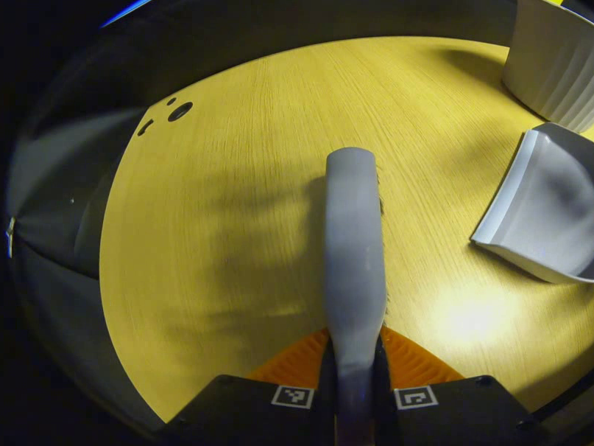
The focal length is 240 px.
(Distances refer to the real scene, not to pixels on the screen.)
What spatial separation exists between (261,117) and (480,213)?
0.270m

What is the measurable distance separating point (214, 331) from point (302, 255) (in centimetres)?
11.5

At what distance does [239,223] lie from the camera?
0.700 ft

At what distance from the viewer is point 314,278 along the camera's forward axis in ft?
0.576

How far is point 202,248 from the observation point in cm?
21.6

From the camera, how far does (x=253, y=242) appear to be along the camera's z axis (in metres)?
0.202

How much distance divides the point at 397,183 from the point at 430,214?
0.043 metres

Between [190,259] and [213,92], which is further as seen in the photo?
[213,92]

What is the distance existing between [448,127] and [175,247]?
0.324 meters

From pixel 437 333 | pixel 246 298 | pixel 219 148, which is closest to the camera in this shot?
pixel 437 333

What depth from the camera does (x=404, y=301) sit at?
0.499ft

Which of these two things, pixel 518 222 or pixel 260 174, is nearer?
pixel 518 222

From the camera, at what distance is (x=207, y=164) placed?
258 millimetres

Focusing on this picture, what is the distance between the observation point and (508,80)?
0.175 metres

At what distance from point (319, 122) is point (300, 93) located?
0.262ft

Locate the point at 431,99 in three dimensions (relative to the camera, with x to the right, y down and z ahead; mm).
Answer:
(154, -177, 216)

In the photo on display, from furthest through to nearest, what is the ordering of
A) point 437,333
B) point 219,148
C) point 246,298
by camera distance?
point 219,148 > point 246,298 > point 437,333

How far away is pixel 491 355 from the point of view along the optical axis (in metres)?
0.109

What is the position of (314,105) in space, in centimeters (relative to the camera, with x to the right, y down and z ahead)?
(1.3, -15.9, 25.2)

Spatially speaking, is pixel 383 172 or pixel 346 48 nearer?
pixel 383 172

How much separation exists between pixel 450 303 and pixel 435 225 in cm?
7.3

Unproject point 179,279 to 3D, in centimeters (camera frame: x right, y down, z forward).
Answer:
(-12.1, 6.1, 21.2)

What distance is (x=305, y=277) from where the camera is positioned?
0.177 m
